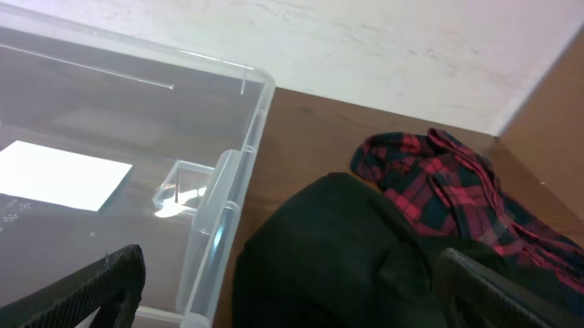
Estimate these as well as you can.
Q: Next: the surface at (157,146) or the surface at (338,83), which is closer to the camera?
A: The surface at (157,146).
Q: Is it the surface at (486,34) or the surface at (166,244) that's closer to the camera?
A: The surface at (166,244).
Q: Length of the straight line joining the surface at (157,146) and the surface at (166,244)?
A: 13.5 cm.
